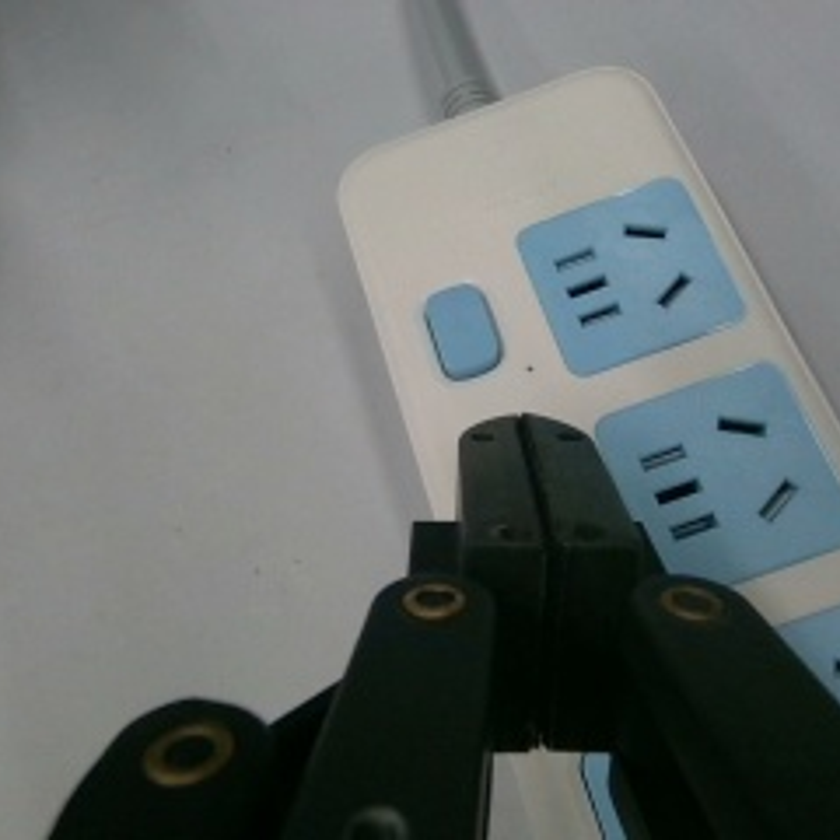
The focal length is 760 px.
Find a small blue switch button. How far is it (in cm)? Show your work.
Pixel: (460, 313)
Edge pixels: (432, 342), (492, 322)
Apparent size = √((492 − 432)² + (342 − 322)²) = 63 px
Physical size ≈ 1.2 cm
Distance = focal length × physical size / apparent size = 760 × 1.2 / 63 = 14.5 cm
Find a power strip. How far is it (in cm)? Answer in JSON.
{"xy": [572, 306], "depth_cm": 14.1}
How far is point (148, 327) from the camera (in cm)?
19.2
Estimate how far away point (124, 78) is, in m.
0.224
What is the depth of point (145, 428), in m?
0.182
